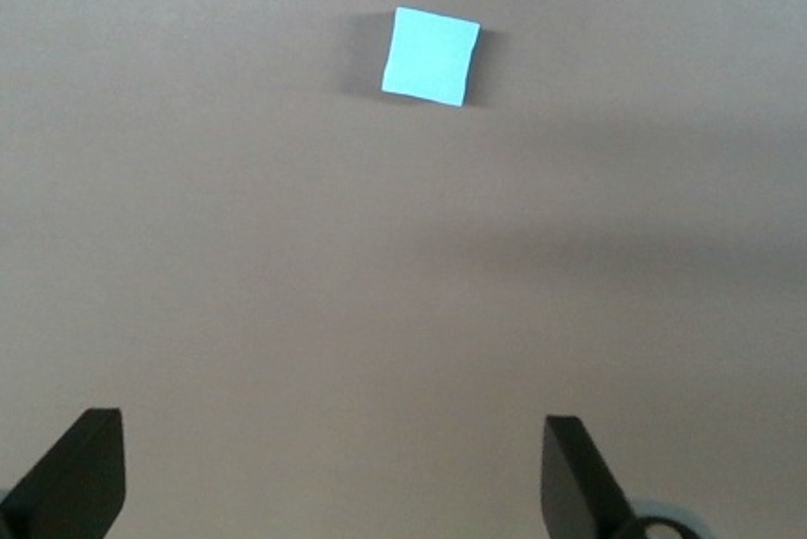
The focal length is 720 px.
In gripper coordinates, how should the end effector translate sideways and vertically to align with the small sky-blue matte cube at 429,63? 1.8 in to the right and 4.7 in up.
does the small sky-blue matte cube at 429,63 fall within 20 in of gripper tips Yes.
